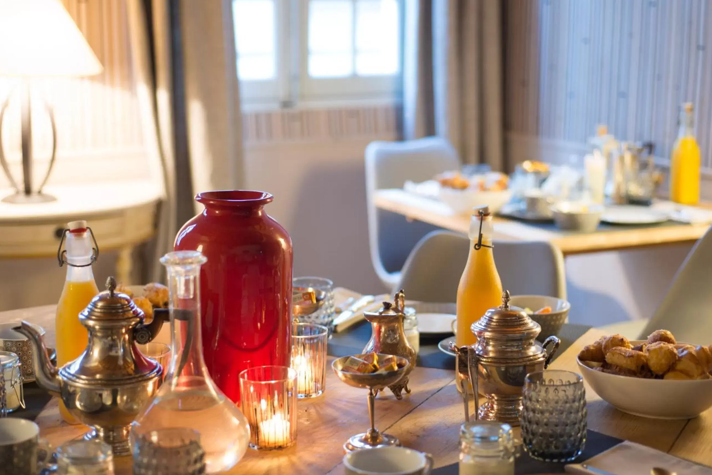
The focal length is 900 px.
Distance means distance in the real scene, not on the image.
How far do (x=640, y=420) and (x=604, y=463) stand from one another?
196 mm

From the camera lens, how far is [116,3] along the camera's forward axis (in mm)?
3180

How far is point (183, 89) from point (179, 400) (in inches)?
93.9

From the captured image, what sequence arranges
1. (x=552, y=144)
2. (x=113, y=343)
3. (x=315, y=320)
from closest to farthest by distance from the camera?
1. (x=113, y=343)
2. (x=315, y=320)
3. (x=552, y=144)

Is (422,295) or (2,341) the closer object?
(2,341)

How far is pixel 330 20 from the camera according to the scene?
3767 mm

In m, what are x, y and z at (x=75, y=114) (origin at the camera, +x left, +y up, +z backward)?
(1.00, 0.44, -3.21)

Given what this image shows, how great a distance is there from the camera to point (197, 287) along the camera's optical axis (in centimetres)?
102

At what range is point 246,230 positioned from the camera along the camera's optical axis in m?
1.18

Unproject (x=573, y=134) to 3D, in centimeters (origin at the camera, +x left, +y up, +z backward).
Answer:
(-86, 41, -356)

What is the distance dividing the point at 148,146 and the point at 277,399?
223 cm

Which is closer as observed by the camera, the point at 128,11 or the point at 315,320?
the point at 315,320

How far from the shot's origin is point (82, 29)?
315cm

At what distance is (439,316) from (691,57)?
1743 mm

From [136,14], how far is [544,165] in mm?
1458

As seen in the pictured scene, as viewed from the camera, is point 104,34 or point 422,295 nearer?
point 422,295

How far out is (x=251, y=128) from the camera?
11.9 ft

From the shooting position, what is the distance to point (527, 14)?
3.78 m

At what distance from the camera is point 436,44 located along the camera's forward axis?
3732 millimetres

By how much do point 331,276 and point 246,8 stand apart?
3.82 ft

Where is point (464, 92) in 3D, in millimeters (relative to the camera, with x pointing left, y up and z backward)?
(-460, 615, -3817)

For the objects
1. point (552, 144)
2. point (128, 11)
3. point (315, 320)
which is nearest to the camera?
point (315, 320)

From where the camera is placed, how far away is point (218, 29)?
320cm
